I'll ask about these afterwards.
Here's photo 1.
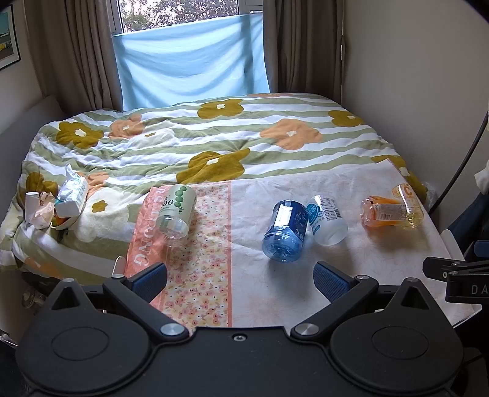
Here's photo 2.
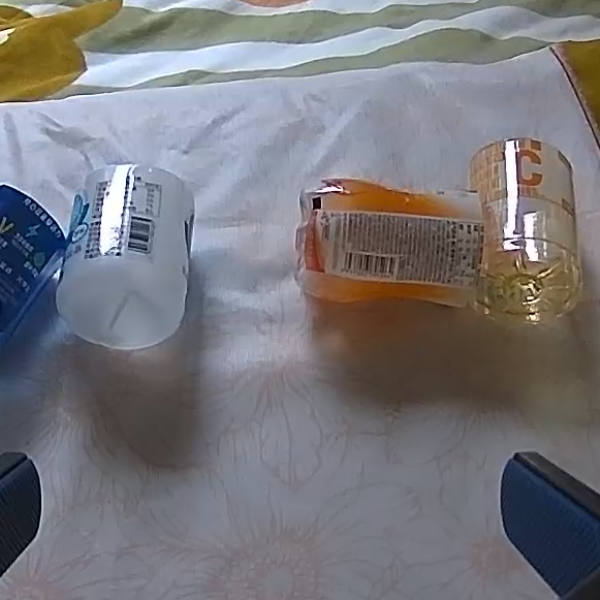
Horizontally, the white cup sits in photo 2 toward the left.
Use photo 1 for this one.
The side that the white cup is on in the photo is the right.
